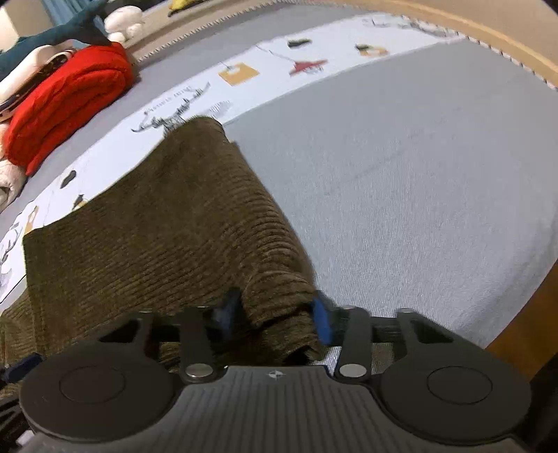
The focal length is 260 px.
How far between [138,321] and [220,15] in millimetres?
1501

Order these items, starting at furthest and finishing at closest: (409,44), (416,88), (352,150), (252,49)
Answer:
1. (252,49)
2. (409,44)
3. (416,88)
4. (352,150)

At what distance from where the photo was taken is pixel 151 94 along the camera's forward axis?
568 mm

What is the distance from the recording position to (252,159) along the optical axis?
0.908ft

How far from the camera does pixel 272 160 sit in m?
0.267

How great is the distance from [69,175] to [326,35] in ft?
2.321

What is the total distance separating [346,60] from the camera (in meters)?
0.380

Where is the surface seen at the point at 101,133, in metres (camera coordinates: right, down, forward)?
(-0.466, -0.266, 0.544)

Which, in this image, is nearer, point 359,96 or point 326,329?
point 326,329

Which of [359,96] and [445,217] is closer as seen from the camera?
[445,217]

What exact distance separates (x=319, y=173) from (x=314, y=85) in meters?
0.197

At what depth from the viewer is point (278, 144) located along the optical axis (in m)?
0.279

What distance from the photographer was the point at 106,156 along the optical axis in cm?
44.0

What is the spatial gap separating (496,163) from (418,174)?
9.9cm

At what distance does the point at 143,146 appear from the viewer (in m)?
0.401

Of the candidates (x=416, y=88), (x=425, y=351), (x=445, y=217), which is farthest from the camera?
(x=416, y=88)

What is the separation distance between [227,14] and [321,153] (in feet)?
4.383

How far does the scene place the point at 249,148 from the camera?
0.290 meters

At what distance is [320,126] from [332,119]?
19 millimetres

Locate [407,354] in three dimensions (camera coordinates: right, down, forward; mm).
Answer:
(36, 33, 61)

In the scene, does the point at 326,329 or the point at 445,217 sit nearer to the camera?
the point at 326,329

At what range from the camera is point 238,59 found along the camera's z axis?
0.515 metres

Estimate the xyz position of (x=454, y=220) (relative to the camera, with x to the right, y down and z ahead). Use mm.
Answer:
(142, -11, 173)
